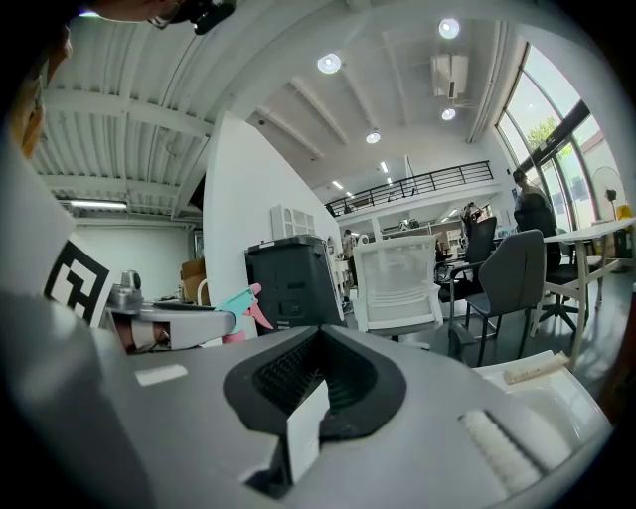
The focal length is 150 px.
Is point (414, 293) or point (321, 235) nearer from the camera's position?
point (414, 293)

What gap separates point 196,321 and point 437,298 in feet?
3.318

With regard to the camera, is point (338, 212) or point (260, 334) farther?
point (338, 212)

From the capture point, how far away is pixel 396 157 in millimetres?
4563

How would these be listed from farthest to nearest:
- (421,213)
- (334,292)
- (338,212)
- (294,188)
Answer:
1. (338,212)
2. (421,213)
3. (294,188)
4. (334,292)

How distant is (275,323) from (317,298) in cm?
36.3

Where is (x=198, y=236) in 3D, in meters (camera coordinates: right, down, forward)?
(-2.106, -0.292, 2.193)

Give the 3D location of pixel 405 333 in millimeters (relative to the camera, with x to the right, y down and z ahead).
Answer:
(471, 437, 686)

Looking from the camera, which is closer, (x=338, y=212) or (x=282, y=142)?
(x=282, y=142)

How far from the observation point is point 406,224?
15.507ft

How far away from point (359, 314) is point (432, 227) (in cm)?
549.5

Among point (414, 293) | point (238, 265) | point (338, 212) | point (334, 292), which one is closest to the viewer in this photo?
point (414, 293)

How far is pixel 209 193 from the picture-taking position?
919 mm

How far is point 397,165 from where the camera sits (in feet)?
15.987

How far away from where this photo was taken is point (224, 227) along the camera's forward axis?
3.082 feet

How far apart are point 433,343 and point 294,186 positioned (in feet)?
11.505

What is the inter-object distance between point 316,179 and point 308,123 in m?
2.282

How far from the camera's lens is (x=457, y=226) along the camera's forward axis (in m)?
4.039

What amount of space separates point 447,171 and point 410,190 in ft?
4.875

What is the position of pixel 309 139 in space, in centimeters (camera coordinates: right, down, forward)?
(-37.5, -456.5, 519.0)

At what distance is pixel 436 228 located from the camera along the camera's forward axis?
446.2 centimetres

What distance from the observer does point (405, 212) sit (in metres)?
4.749

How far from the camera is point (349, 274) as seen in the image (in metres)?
4.072
